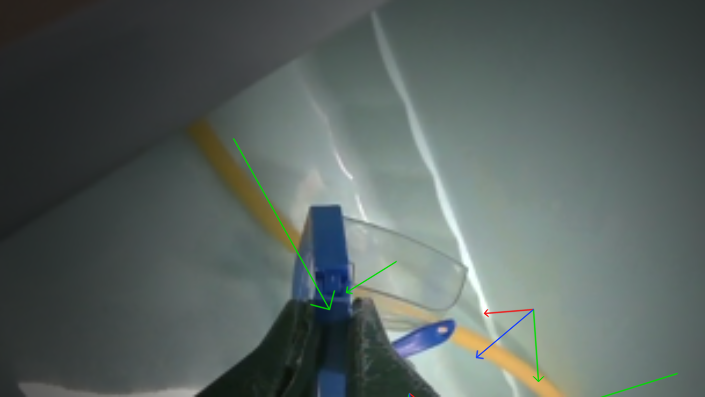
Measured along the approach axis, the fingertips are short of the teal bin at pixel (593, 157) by 1.3in.
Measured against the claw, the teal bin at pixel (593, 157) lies right.
